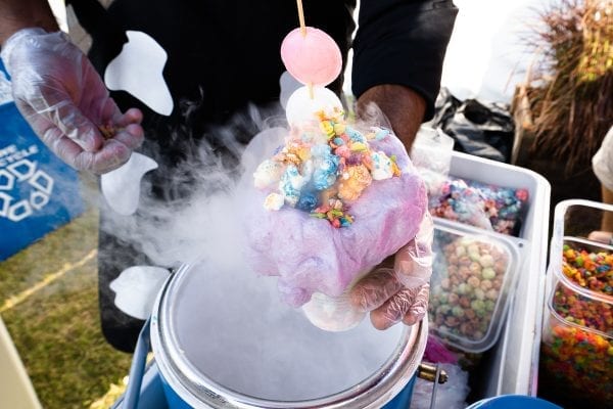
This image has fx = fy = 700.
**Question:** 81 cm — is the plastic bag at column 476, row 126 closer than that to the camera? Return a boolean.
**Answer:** False

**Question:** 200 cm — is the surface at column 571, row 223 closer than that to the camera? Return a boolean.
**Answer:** True

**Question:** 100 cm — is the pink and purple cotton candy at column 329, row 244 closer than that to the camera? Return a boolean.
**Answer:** True

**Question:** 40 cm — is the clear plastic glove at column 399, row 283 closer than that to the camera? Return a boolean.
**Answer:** False

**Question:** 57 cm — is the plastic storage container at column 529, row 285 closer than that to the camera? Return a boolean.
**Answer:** False

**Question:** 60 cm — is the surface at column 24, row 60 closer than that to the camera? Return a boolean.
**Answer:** False

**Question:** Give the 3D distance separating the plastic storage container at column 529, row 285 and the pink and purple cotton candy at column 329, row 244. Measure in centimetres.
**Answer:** Approx. 40.6 cm

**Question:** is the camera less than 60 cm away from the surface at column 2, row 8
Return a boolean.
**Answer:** False

